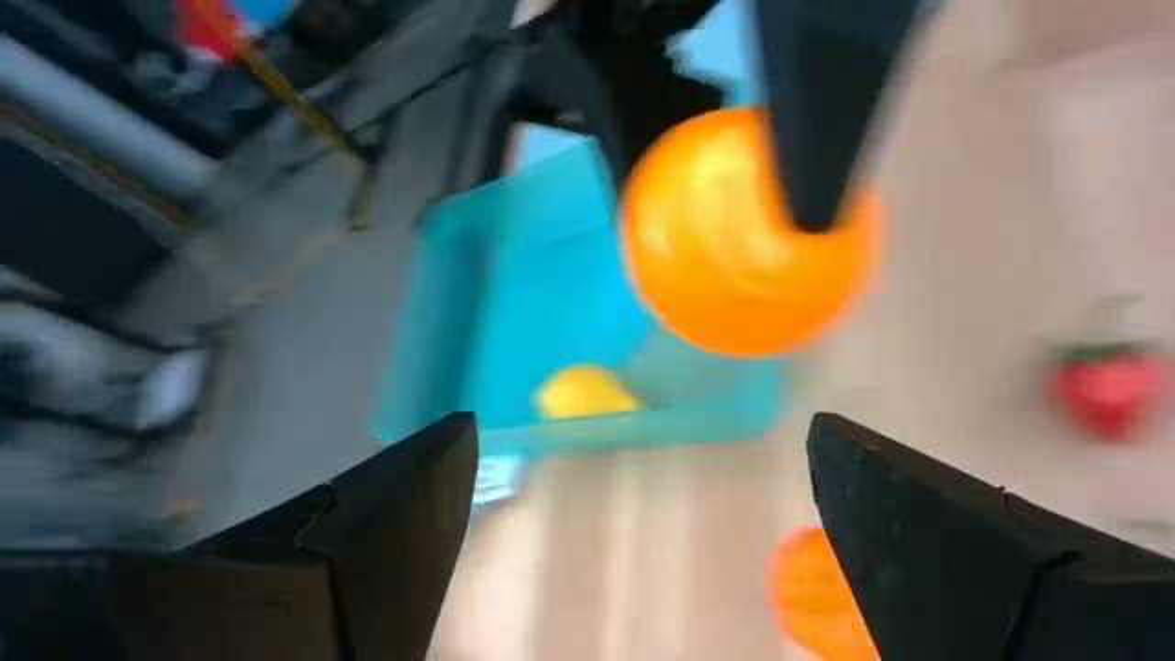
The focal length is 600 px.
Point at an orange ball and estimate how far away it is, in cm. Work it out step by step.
Position in the image: (744, 281)
Edges: (639, 164), (843, 311)
Apparent size = sqrt((843 - 639)^2 + (311 - 164)^2) = 251 px
True size ≈ 5.0 cm
Depth = focal length * true size / apparent size = 600 * 5.0 / 251 = 12.0 cm
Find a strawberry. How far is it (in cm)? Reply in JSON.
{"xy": [1104, 377], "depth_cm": 20.6}
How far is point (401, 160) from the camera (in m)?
2.711
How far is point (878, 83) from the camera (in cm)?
9.8
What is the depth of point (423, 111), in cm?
279.5
